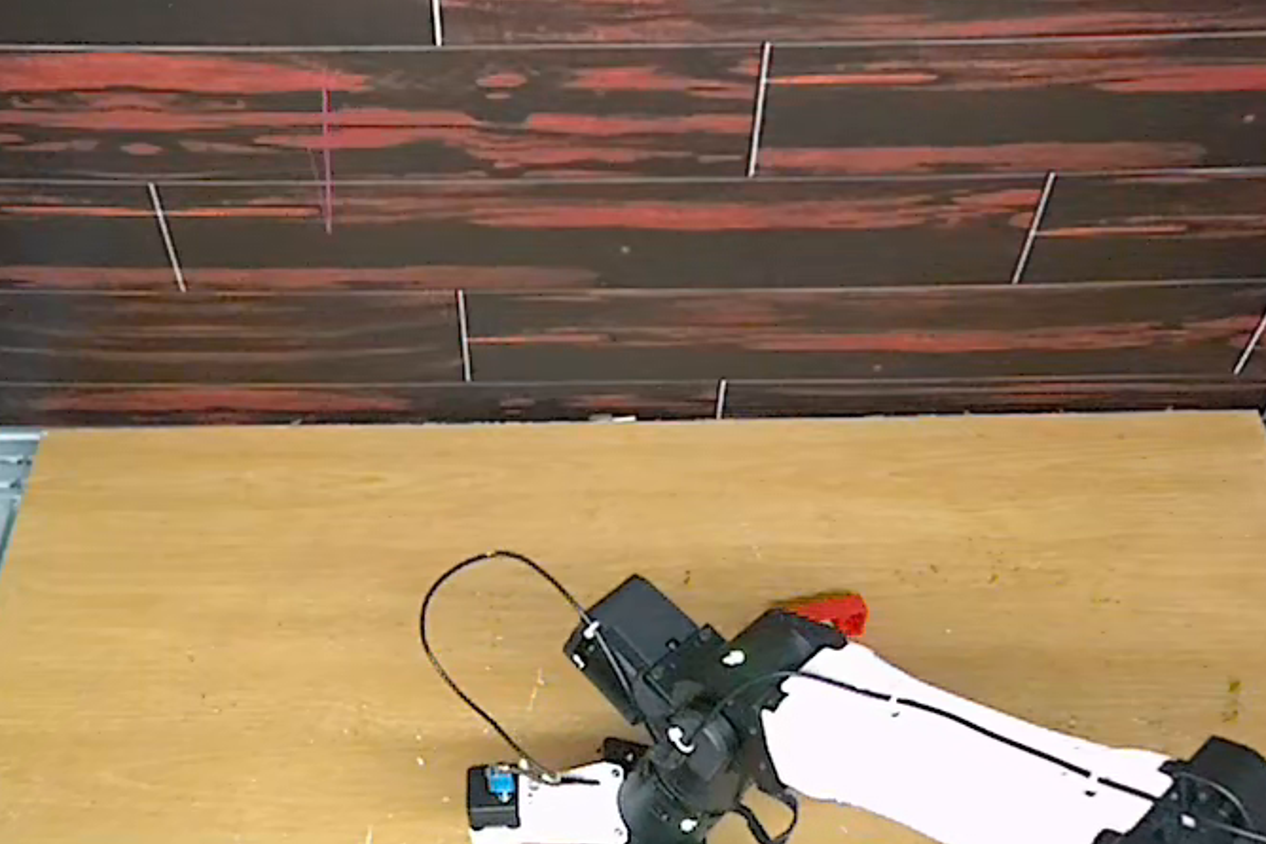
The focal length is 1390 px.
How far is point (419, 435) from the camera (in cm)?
124.4
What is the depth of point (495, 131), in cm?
100.2
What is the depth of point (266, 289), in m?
1.13
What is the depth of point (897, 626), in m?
1.10
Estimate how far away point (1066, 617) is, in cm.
110.5
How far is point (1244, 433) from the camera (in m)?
1.24
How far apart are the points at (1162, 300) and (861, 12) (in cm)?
39.7
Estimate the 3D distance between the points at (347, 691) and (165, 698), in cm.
13.8
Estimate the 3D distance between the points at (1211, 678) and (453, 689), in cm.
62.6
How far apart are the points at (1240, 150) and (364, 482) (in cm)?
73.2
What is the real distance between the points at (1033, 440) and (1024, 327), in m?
0.11
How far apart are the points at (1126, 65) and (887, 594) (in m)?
0.42
